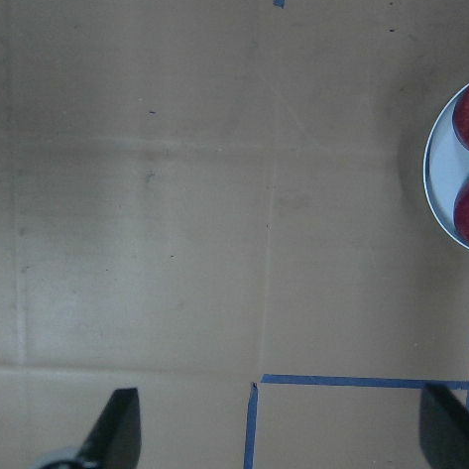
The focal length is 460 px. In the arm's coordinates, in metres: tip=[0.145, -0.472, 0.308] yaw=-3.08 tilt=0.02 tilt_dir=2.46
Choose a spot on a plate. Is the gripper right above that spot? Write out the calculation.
Plate: pixel (441, 168)
Where the gripper would land: (251, 256)
Gap right in the image ~ 0.188 m
Gap up in the image ~ 0.087 m
Image right, in the arm's axes = (cos(yaw), sin(yaw)) = (cos(-3.08), sin(-3.08)) = (-0.998, -0.062)
Image up, in the arm's axes = (-sin(yaw), cos(yaw)) = (0.062, -0.998)
Move = gap right * image right + gap up * image up = 0.188 * (-0.998, -0.062) + 0.087 * (0.062, -0.998) = (-0.182, -0.098) m
Goal = tip + move = (0.145, -0.472) + (-0.182, -0.098) = (-0.037, -0.570) m
Distance to move = sqrt((-0.182)**2 + (-0.098)**2) = 0.207 m
Lined up (within 0.02 m)? 0.207 >= 0.02, so no
